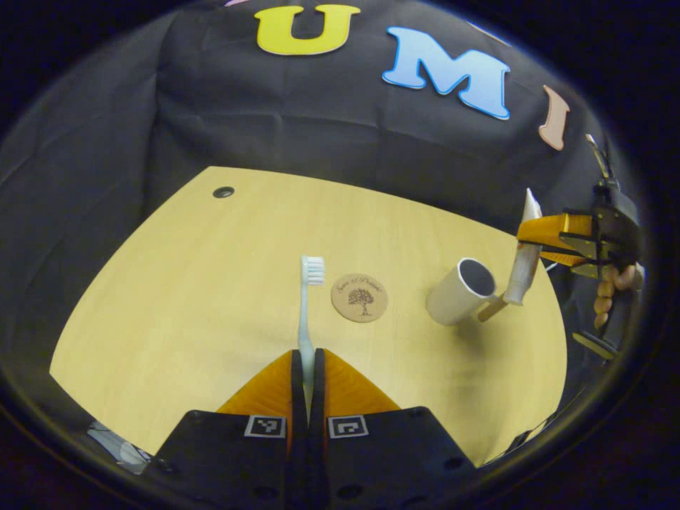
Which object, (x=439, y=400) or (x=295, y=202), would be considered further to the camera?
(x=295, y=202)

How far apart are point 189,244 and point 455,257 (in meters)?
0.602

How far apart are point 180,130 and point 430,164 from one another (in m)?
0.974

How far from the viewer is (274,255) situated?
0.395 metres

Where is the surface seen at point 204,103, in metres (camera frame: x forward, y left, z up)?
(0.532, 0.472, 0.653)

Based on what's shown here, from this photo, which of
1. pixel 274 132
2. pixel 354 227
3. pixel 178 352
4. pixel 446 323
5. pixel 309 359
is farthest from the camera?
pixel 274 132

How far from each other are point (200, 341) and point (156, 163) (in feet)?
3.246

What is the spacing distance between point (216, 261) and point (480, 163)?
0.883 m

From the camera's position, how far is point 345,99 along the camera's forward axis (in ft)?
1.846

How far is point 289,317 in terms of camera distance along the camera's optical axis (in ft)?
1.026

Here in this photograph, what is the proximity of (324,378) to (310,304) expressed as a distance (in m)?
0.239

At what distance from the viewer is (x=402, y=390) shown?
0.262m

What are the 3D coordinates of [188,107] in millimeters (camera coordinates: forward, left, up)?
(530, 551, 665)

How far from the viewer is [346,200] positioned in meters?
0.582

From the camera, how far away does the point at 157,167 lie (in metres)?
0.697

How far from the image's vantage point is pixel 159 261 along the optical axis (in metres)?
0.320

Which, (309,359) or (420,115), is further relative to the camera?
(420,115)

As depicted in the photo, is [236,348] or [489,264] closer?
[236,348]

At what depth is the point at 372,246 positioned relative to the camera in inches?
18.49

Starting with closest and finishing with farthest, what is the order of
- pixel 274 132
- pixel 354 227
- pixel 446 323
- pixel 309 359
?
1. pixel 309 359
2. pixel 446 323
3. pixel 354 227
4. pixel 274 132

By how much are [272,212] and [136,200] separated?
0.772 meters

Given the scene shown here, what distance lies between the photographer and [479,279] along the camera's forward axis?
345 mm

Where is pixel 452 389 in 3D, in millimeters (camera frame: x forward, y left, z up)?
(270, -197, -244)
